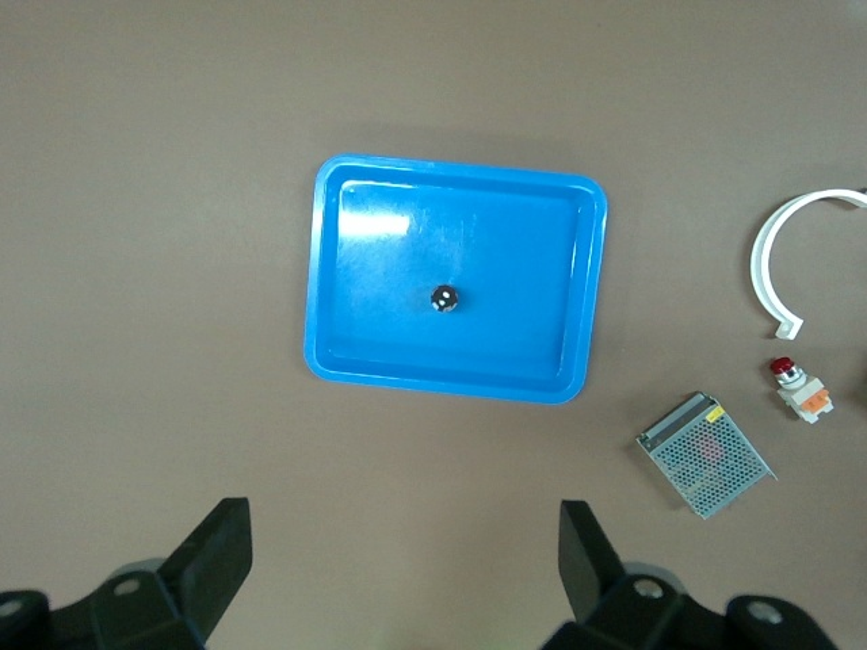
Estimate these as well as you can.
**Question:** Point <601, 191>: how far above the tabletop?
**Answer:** It's 32 mm up.

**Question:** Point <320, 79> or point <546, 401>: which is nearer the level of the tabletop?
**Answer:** It's point <320, 79>.

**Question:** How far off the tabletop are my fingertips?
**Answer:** I'd estimate 484 mm.

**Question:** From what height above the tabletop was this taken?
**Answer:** The camera is at 639 mm.

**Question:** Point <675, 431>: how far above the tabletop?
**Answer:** It's 36 mm up.

